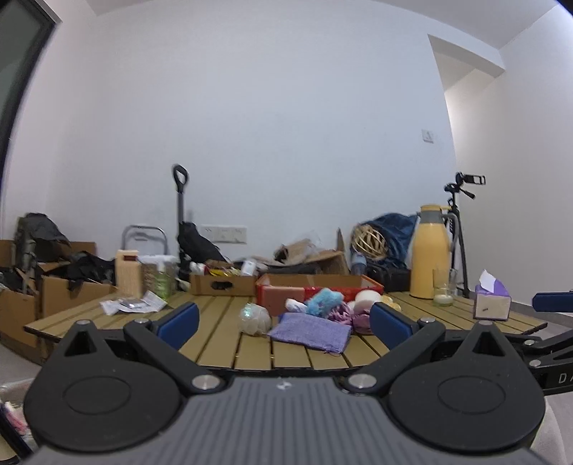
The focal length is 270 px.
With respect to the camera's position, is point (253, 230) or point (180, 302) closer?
point (180, 302)

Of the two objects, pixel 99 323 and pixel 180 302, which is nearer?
pixel 99 323

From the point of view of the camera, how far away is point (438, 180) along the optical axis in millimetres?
1497

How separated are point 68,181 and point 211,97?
1.113m

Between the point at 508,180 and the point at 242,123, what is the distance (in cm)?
228.7

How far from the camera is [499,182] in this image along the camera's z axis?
186.4cm

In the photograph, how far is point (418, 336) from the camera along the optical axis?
8.2 cm

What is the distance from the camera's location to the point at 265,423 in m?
0.046

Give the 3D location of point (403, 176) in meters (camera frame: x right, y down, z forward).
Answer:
(0.710, -0.379, 1.480)

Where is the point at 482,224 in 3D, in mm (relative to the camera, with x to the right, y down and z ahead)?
(1935, -144, 2103)

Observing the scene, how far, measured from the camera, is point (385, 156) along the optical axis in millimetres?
1473

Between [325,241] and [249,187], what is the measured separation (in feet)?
1.652

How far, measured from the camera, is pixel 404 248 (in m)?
1.260

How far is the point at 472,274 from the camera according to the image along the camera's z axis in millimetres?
2244

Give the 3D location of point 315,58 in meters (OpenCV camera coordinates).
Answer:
(0.194, -1.171, 1.442)

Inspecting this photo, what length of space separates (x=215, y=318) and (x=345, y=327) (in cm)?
30.2

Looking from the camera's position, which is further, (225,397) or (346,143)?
(346,143)

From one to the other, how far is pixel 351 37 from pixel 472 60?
1361mm

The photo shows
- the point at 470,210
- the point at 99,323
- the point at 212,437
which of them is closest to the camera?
the point at 212,437

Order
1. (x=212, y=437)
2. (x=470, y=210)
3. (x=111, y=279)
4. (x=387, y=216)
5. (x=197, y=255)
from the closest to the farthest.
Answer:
(x=212, y=437), (x=111, y=279), (x=197, y=255), (x=387, y=216), (x=470, y=210)

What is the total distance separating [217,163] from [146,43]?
1179 mm

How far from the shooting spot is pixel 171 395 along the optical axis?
0.051 metres

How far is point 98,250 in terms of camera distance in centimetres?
135.2
